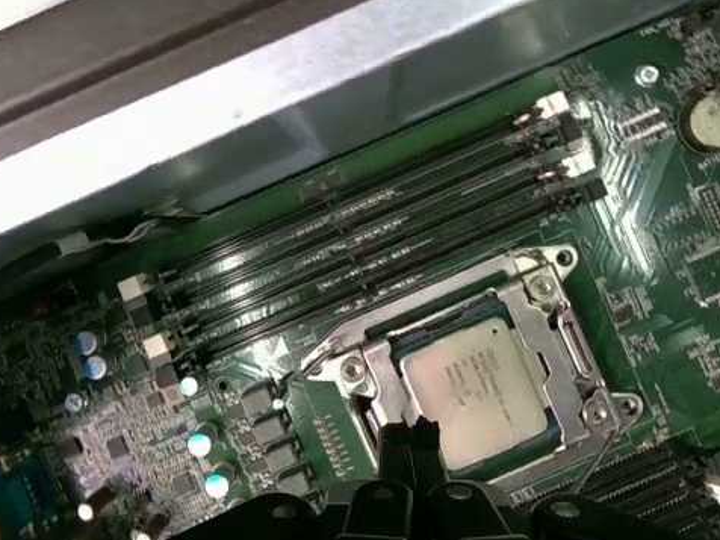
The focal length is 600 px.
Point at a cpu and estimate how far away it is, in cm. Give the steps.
Pixel: (475, 391)
Endpoints: (449, 335), (506, 448)
Apparent size = sqrt((506 - 449)**2 + (448 - 335)**2) = 127 px
Physical size ~ 4.3 cm
Distance = focal length * physical size / apparent size = 600 * 4.3 / 127 = 20.3 cm
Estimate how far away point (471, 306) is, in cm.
20.3
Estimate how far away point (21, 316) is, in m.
0.210
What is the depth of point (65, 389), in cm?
20.9
